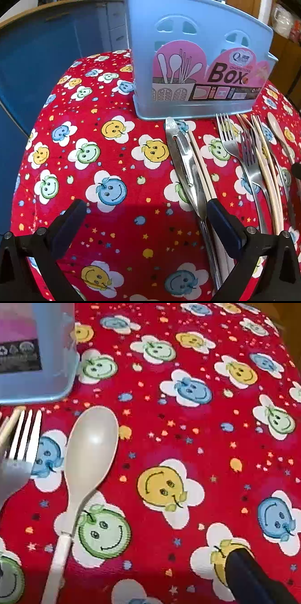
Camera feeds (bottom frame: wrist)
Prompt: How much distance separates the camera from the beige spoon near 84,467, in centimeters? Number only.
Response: 14.6

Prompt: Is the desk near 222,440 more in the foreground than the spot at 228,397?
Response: yes

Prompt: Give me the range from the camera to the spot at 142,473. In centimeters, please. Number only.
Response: 15.7

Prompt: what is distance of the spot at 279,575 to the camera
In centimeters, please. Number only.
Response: 13.5

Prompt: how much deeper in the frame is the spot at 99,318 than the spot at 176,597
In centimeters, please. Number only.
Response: 12.9

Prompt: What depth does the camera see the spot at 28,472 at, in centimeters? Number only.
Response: 14.6

